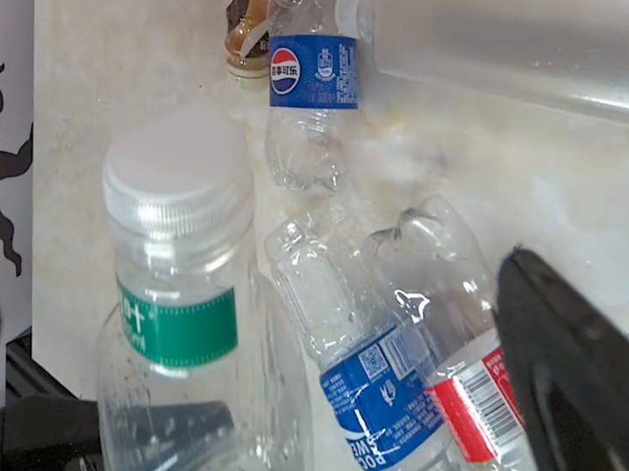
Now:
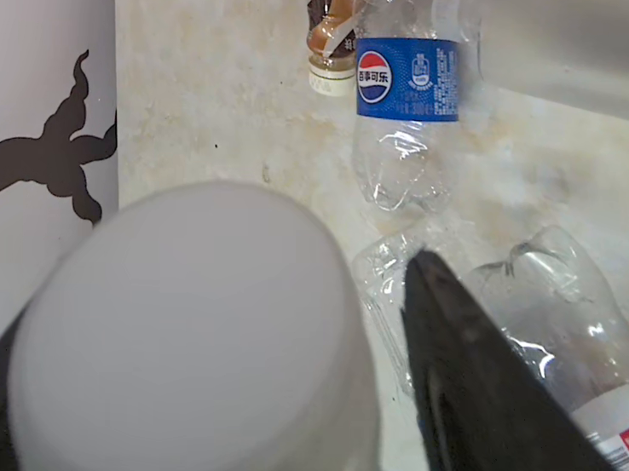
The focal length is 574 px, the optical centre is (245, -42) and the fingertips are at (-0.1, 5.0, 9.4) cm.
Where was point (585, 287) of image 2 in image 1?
[460, 247]
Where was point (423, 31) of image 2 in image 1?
[327, 30]
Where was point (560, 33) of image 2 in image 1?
[437, 26]
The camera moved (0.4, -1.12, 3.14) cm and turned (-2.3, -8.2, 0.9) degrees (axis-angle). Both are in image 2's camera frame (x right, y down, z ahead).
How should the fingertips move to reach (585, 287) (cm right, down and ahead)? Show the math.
Match in image 1: (460, 247)
Lens distortion: small
Without the rotation = (460, 247) rotated by (2.3, 8.2, -0.9) degrees = (559, 233)
Parallax in y = 233 − 287 = -54 px
Pixels from centre = 233 − (-42) = 275 px
Depth = (focal length × move down − pixels from centre × move ahead) ÷ parallax = (574 × (-1.12) − 275 × 3.14) ÷ (-54) = (-642.88 − 863.5) ÷ (-54) = -1506.38 ÷ (-54) = 27.9 cm
Right of the camera ≈ 16.6 cm
Down from the camera ≈ 15.0 cm
From the fingertips = (right, down, depth) − fingertips = (16.6, 15.0, 27.9) − (-0.1, 5.0, 9.4) = (16.7, 10.0, 18.5) cm
Is that point where the fingertips would close? no
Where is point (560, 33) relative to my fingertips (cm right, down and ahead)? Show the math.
Match in image 1: (437, 26)
Lens distortion: small
Without the rotation = (437, 26) rotated by (2.3, 8.2, -0.9) degrees = (534, 2)
Parallax in y = 2 − 33 = -31 px
Pixels from centre = 2 − (-42) = 44 px
Depth = (focal length × move down − pixels from centre × move ahead) ÷ parallax = (574 × (-1.12) − 44 × 3.14) ÷ (-31) = (-642.88 − 138.16) ÷ (-31) = -781.04 ÷ (-31) = 25.2 cm
Right of the camera ≈ 13.9 cm
Down from the camera ≈ 3.1 cm
From the fingertips = (right, down, depth) − fingertips = (13.9, 3.1, 25.2) − (-0.1, 5.0, 9.4) = (14.0, -1.9, 15.8) cm
Is that point where the fingertips would close? no
